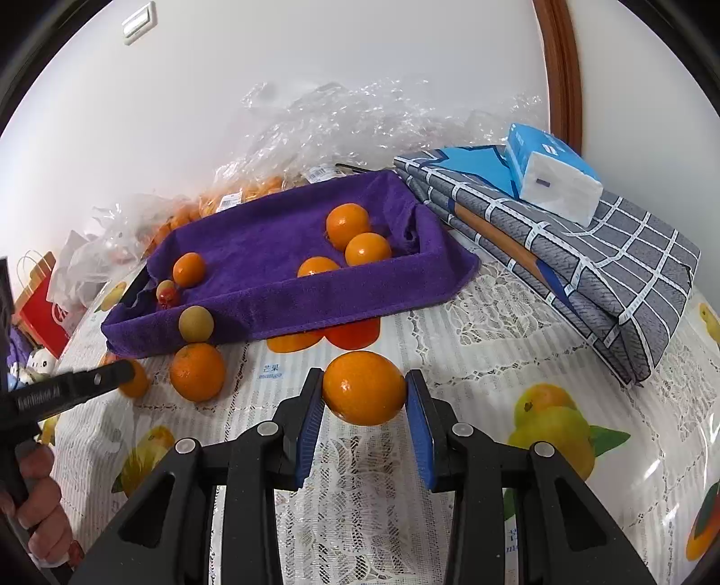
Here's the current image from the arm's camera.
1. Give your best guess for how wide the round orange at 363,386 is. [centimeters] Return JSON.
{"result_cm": 3.3}
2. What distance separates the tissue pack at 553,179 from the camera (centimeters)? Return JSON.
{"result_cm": 19.7}
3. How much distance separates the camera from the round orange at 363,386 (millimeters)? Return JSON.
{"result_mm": 102}
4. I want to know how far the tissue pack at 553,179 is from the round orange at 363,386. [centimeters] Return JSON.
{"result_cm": 25.2}
